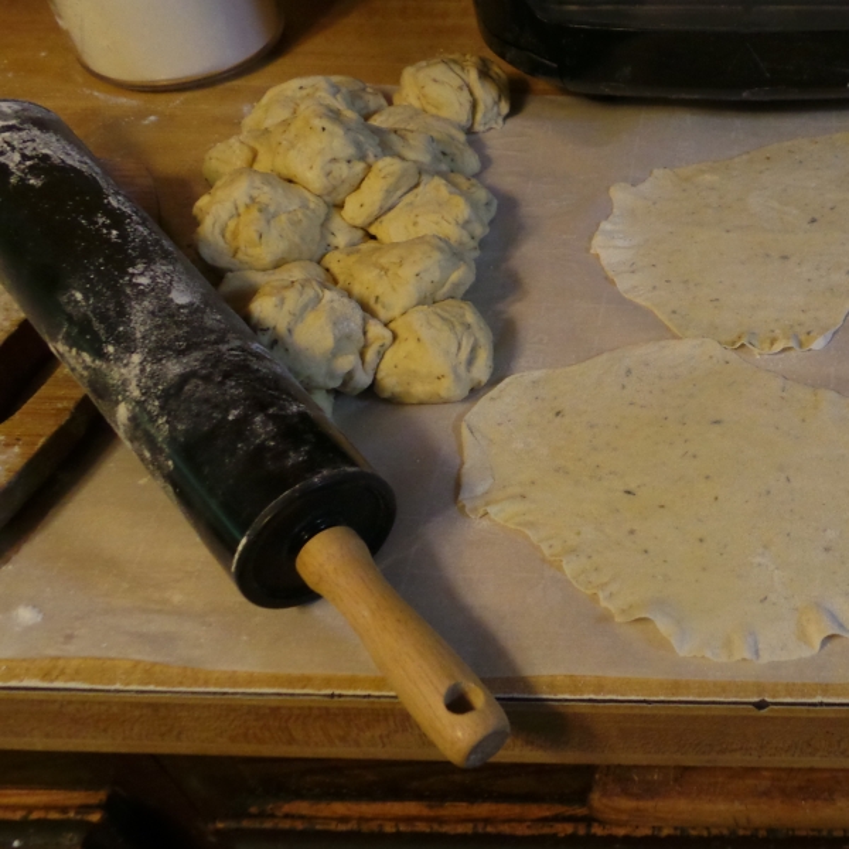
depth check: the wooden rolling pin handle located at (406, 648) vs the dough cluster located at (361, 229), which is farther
The dough cluster sits farther back.

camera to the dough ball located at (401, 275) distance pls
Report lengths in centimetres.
Maybe 61.5 centimetres.

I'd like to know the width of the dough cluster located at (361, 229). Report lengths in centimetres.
Best guess: 14.4 centimetres.

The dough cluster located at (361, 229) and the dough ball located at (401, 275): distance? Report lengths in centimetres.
Around 6.3 centimetres, point to point.

